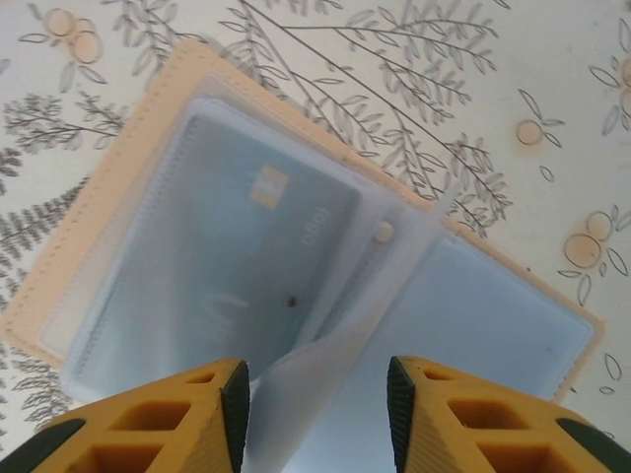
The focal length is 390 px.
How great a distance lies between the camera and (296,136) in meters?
0.122

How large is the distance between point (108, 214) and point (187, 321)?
4.2 cm

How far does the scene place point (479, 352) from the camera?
126 mm

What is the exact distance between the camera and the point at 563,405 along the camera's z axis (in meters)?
0.130

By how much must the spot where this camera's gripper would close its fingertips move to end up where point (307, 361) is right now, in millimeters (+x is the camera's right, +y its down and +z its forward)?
(-3, 4, 24)

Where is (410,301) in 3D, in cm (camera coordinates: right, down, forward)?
(3.0, 2.1, 12.4)

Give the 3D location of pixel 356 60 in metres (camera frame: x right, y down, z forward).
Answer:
(0.013, -0.055, 0.122)

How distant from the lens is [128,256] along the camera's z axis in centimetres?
12.1

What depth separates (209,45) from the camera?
120mm

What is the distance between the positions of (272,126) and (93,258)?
7.0cm

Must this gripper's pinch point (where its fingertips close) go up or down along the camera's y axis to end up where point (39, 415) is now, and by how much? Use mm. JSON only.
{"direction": "down", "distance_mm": 23}

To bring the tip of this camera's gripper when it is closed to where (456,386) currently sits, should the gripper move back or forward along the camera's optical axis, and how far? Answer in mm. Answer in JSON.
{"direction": "back", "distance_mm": 19}

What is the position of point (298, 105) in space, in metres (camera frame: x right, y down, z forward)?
(-0.006, -0.041, 0.122)

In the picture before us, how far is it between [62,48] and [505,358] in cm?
17.1

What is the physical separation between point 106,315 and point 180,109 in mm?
69

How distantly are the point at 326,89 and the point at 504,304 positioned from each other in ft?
0.297

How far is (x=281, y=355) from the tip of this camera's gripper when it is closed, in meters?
0.032

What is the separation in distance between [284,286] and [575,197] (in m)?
0.100

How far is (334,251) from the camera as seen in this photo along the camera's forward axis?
0.122 metres

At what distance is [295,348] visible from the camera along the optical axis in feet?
0.406

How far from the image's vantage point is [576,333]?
0.129m

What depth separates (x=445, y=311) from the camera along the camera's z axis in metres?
0.125
